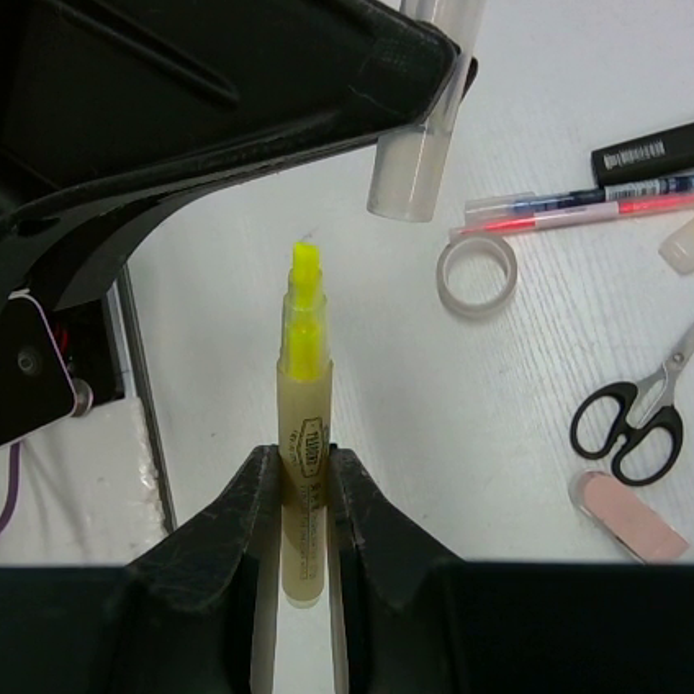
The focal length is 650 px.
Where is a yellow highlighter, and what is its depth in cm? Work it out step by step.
Location: (303, 365)
Edge pixels: (279, 424), (329, 424)
Size in the image = 329 - 279 = 50 px
Actual size ≈ 1.0 cm
Depth = focal length * actual size / size in the image = 650 * 1.0 / 50 = 13.0 cm
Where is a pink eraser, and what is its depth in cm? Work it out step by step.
Location: (601, 496)
Edge pixels: (612, 534), (641, 501)
Size in the image = sqrt((641 - 612)^2 + (534 - 501)^2) = 44 px
Actual size ≈ 2.3 cm
Depth = focal length * actual size / size in the image = 650 * 2.3 / 44 = 34.0 cm
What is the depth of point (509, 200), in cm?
40.9
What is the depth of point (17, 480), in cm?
48.9
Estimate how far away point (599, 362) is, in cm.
38.4
